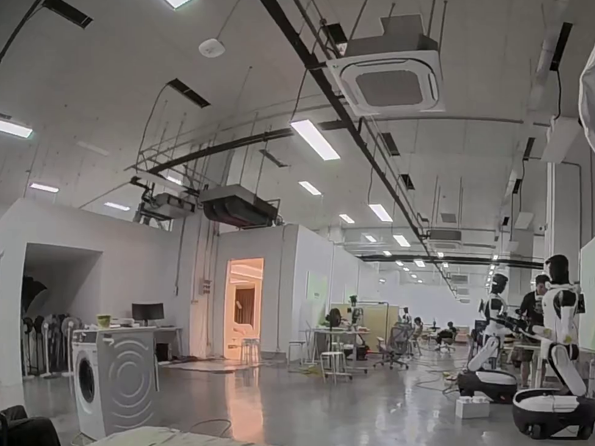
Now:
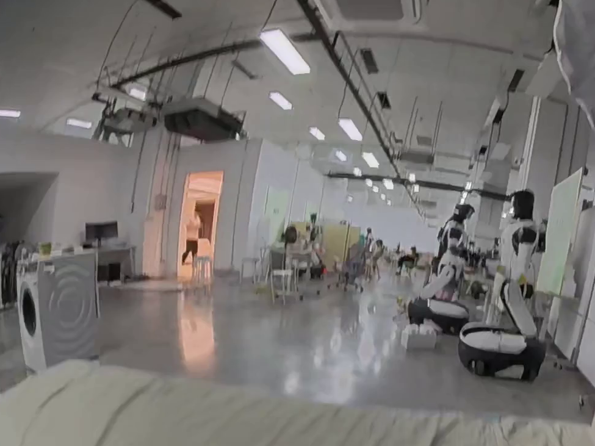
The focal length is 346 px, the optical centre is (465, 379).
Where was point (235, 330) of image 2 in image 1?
[287, 409]
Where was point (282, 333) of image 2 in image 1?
[333, 411]
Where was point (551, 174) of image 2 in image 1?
[575, 236]
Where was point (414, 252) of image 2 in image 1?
[451, 328]
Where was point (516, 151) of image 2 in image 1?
[539, 217]
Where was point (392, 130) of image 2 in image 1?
[418, 210]
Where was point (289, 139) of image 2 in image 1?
[321, 224]
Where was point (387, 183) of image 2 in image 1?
[418, 262]
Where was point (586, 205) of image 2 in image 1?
out of view
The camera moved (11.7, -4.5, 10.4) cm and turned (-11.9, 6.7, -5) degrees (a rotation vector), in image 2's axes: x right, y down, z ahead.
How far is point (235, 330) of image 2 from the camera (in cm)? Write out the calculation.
Same point in image 1: (287, 409)
Lens distortion: too large to triangulate
Estimated depth ≈ 309.7 cm
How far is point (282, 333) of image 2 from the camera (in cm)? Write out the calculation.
Same point in image 1: (333, 411)
Lens distortion: too large to triangulate
Estimated depth ≈ 324.2 cm
